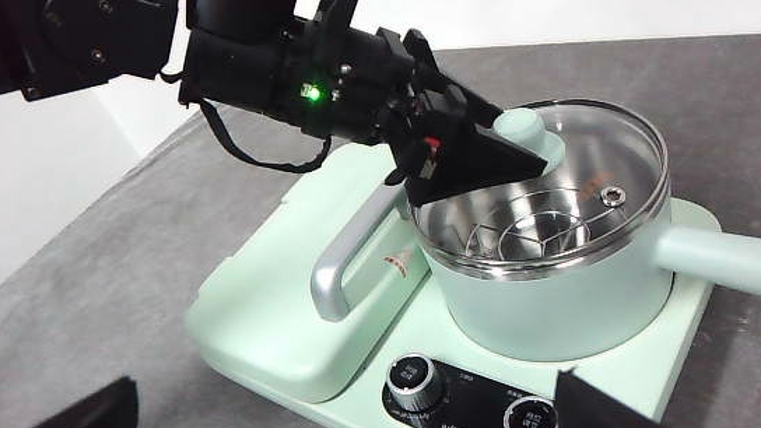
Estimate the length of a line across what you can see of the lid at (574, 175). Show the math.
Real span ≈ 14.9 cm
Opposite edges: (466, 273), (639, 118)
Apparent span = √((639 − 466)² + (273 − 118)²) = 232 px
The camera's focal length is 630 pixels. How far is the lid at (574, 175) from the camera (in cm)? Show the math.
Depth = focal length × real span / apparent span = 630 × 14.9 / 232 = 40.5 cm
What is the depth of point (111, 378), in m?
0.643
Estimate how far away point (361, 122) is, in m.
0.349
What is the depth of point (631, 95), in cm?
65.3
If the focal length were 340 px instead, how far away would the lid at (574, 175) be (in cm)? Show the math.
Depth = focal length × real span / apparent span = 340 × 14.9 / 232 = 21.8 cm
